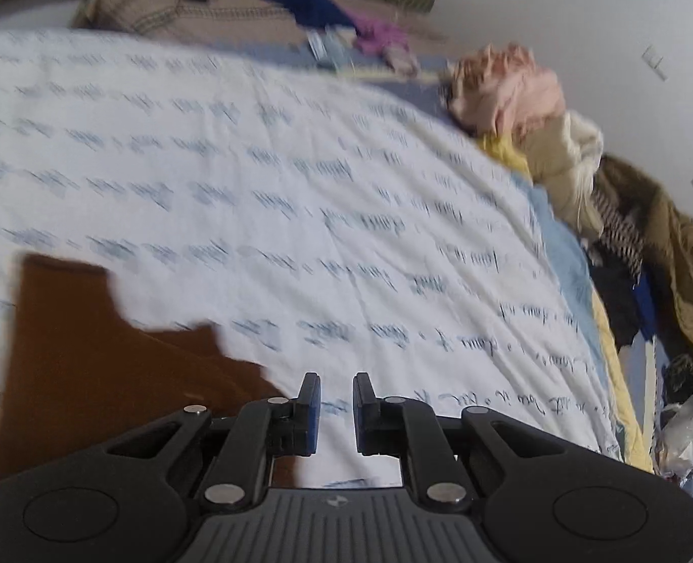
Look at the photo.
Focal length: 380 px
The surface at (x=620, y=179) lies at roughly 978 millimetres from the camera.
A string stretched from the surface at (x=158, y=380) to the surface at (x=455, y=49) would measure 1714 millimetres.
The scene depth at the surface at (x=74, y=429) is 178 millimetres.
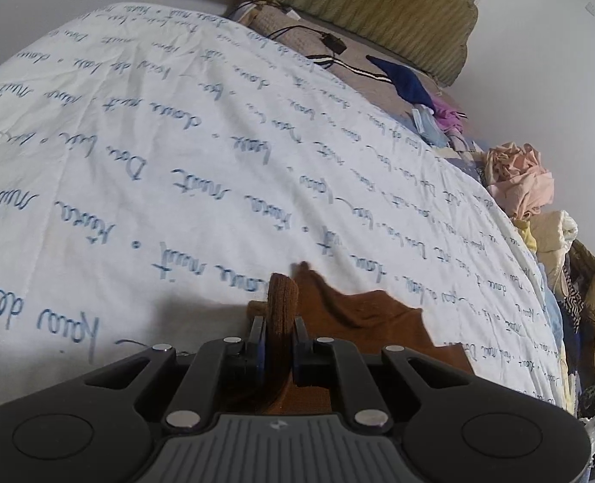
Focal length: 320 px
The surface at (x=190, y=376) lies at roughly 73 millimetres from the camera.
A string stretched from the surface at (x=190, y=376) to the surface at (x=402, y=63) would measure 1745 millimetres.
The scene depth at the surface at (x=165, y=172) is 222 millimetres.
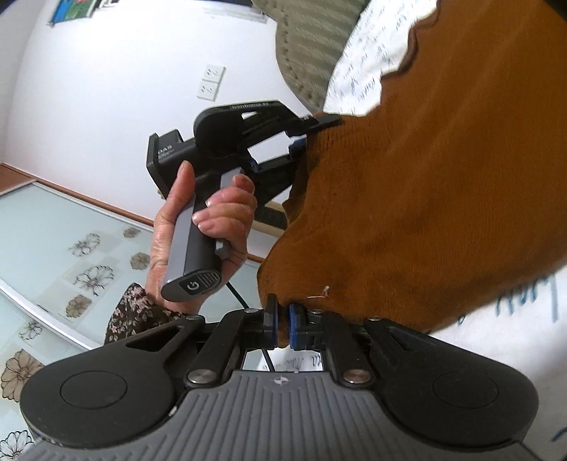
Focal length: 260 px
The surface at (x=88, y=92) lies at roughly 1043 millimetres from the camera.
A string stretched from the surface at (x=336, y=346) to the surface at (x=141, y=189) would measure 1467 millimetres.
The scene depth at the surface at (x=104, y=220) is 1232 millimetres.
